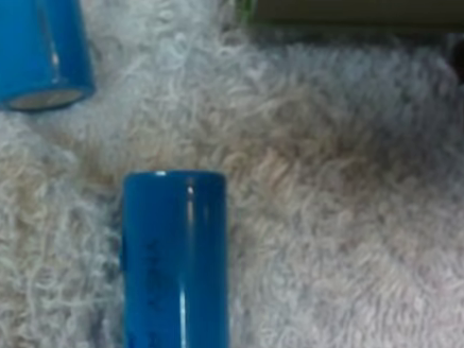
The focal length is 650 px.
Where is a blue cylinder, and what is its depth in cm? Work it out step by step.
Pixel: (176, 340)
Edges: (125, 340), (228, 338)
Apparent size = sqrt((228 - 125)^2 + (340 - 338)^2) = 103 px
True size: about 1.5 cm
Depth = focal length * true size / apparent size = 650 * 1.5 / 103 = 9.5 cm
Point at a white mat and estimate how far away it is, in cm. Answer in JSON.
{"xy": [351, 316], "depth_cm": 12.1}
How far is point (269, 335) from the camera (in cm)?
12.1
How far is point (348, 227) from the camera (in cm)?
12.0
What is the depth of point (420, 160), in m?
0.120
